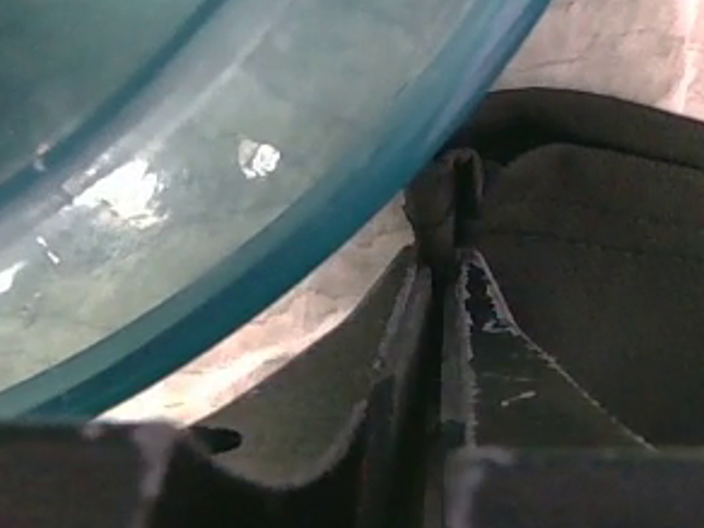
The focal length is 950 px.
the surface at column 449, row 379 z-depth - 9.4cm
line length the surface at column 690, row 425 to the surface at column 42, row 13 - 12.7cm
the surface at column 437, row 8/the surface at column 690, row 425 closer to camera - The surface at column 437, row 8
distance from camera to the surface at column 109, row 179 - 14.9cm
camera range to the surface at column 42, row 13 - 13.8cm
